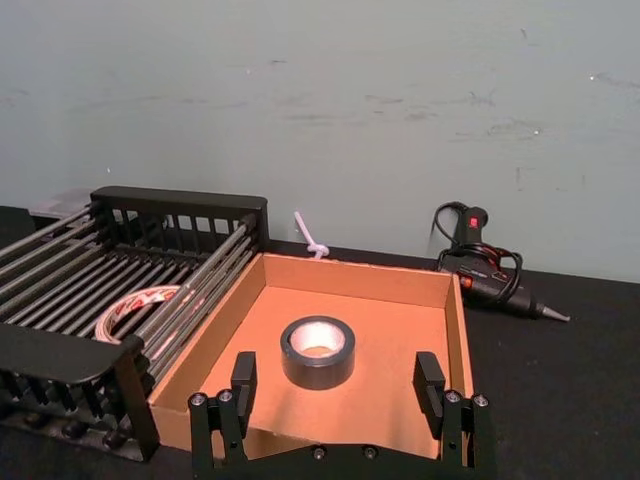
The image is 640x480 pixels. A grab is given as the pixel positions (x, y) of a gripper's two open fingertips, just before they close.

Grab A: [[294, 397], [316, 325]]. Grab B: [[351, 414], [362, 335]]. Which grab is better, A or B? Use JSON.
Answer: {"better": "A", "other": "slips"}

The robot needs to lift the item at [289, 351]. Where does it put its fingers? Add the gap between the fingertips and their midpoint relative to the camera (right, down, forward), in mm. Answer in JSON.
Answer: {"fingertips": [[268, 360], [367, 356]], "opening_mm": 80, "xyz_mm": [-3, 92, 319]}

